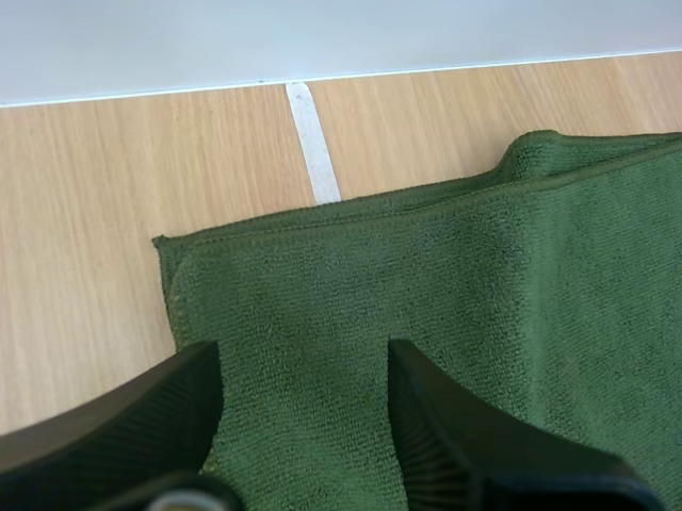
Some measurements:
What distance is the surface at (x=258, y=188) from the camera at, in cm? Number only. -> 18.1
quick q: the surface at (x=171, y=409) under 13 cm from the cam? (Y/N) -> Y.
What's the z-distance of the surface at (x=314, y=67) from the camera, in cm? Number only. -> 18.8
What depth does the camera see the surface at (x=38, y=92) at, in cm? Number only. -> 15.7
